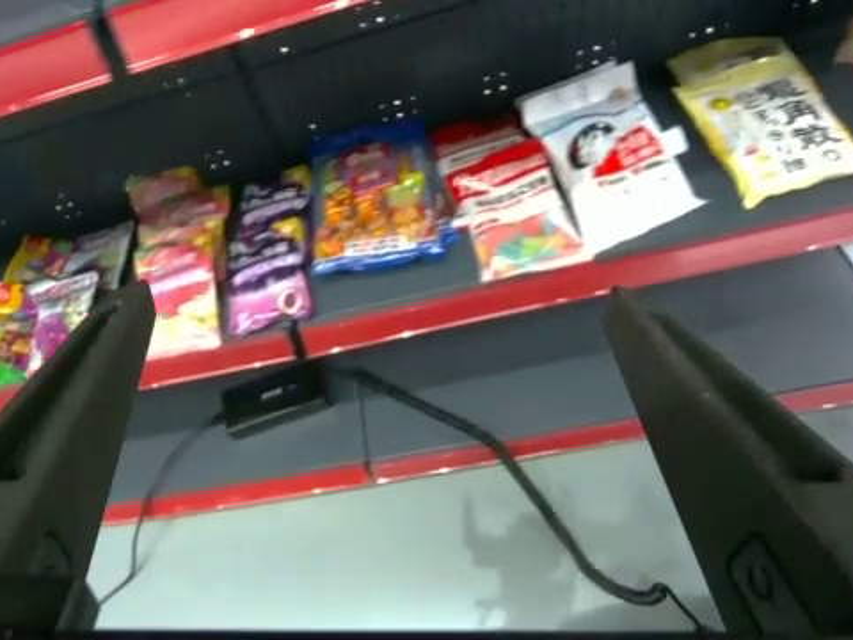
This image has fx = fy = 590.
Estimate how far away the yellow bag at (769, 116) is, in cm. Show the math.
True span ~ 14.0 cm
Edge pixels: (713, 152), (816, 88)
Span in the image = sqrt((816 - 713)**2 + (152 - 88)**2) = 121 px
Distance from the camera = focal length * true span / span in the image = 590 * 14.0 / 121 = 68.3 cm
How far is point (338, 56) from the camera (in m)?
0.74
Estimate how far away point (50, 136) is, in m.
0.81
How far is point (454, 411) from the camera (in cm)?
103.1
